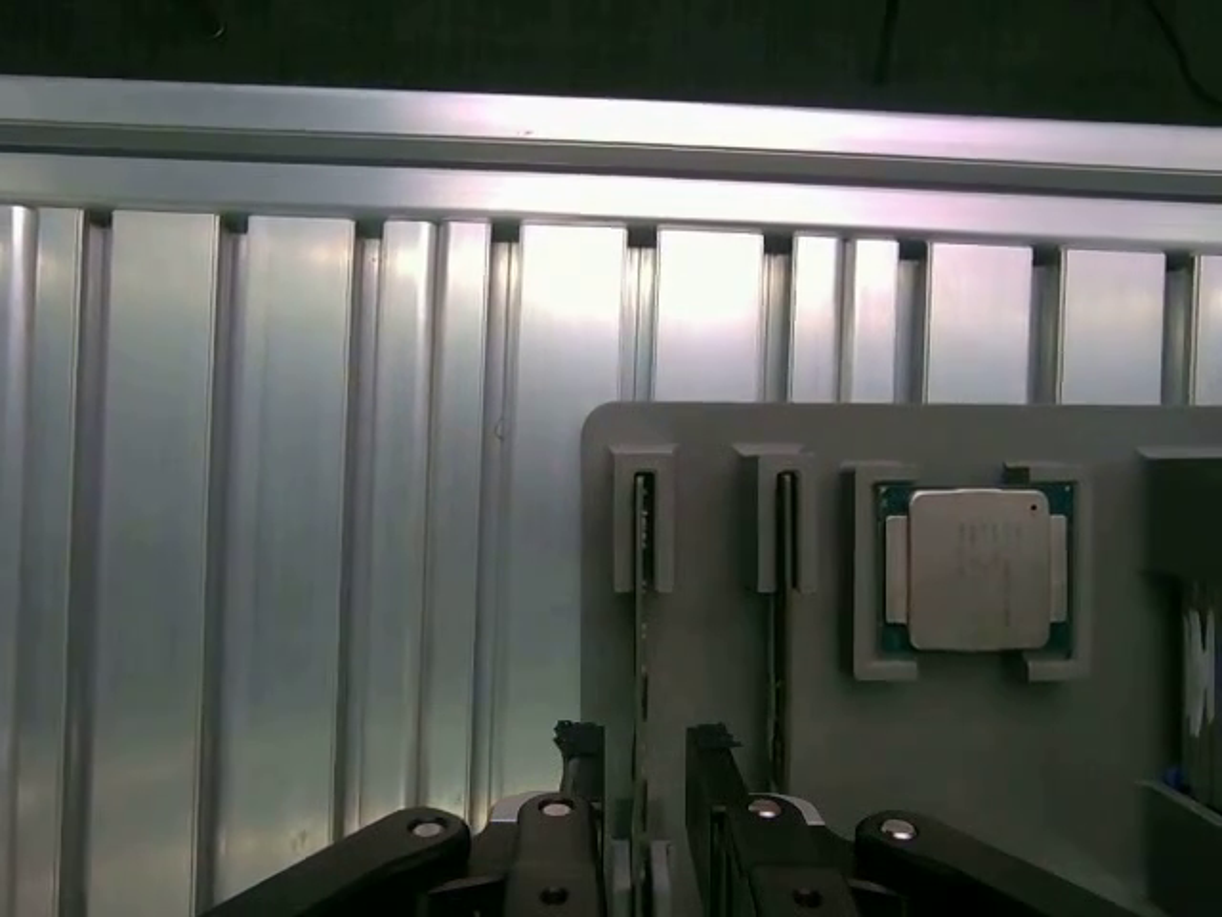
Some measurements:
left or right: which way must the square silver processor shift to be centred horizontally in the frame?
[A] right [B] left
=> [B]
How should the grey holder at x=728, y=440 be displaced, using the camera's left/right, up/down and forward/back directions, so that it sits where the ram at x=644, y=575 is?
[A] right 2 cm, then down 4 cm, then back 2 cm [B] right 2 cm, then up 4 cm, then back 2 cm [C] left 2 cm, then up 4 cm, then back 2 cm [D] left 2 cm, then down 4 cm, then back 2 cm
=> [D]
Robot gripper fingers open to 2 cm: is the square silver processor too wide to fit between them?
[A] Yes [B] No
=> [A]
